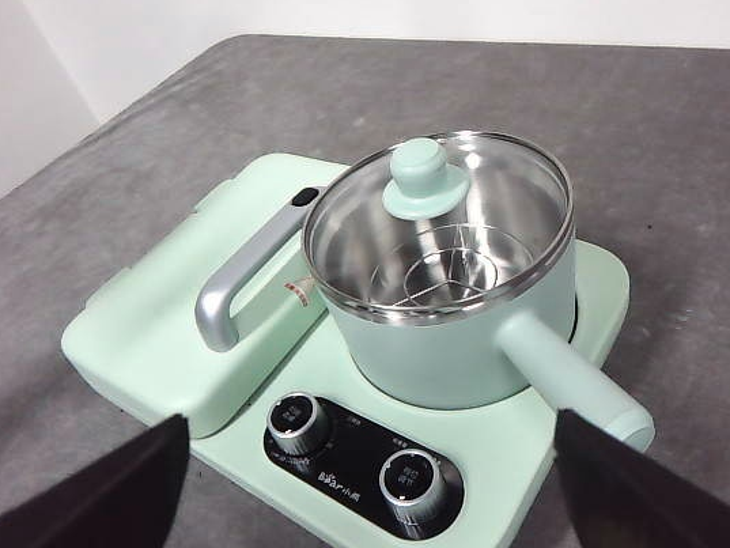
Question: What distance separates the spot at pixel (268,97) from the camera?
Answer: Maybe 866 millimeters.

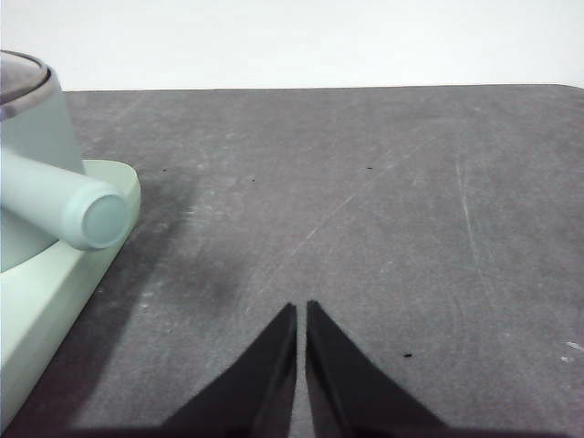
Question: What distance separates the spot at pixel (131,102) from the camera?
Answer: Maybe 643 millimeters.

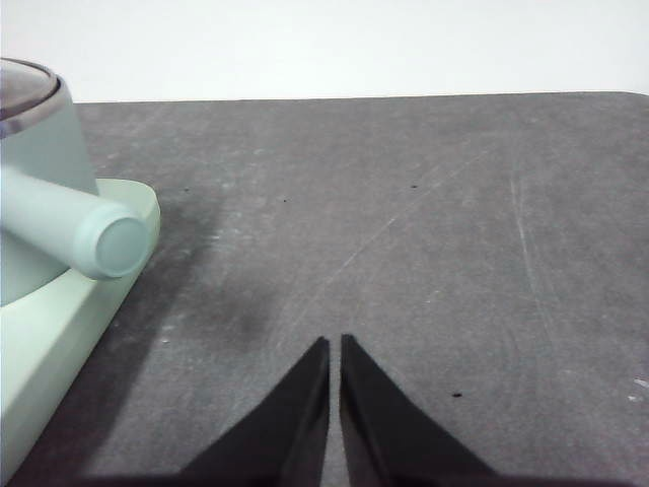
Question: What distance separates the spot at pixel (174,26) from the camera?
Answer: Maybe 637 millimeters.

